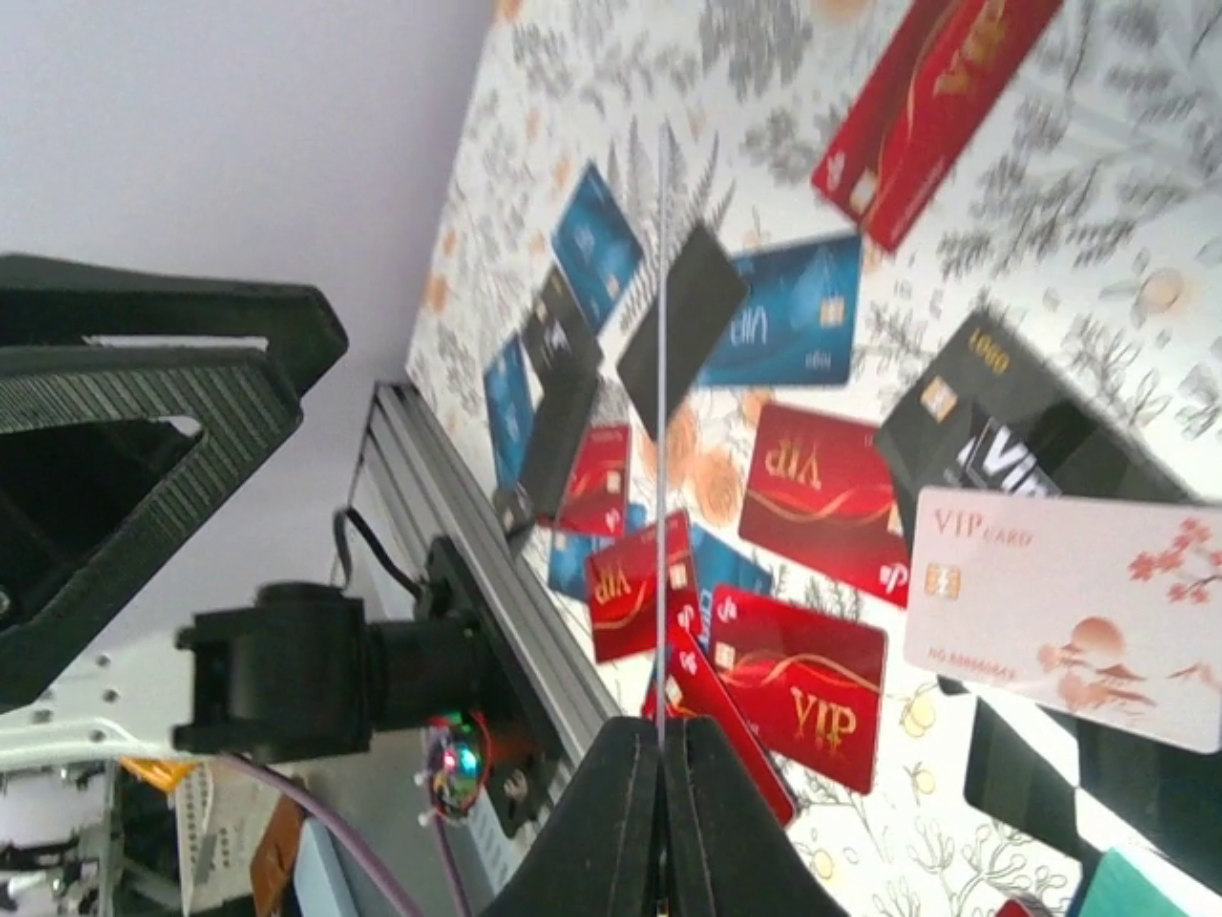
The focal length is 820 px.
Hey, the place where the red card @ <797, 658> is: how would the credit card @ <785, 344> have to move to get there, in the camera's left/right, up/down and forward/back? In inches, please. Positive means left and down and forward. Answer: -0.1, +4.4, -0.6
Is the red card @ <797, 658> narrow enough to go between the gripper's fingers at their full opening of 1 inch? Answer: No
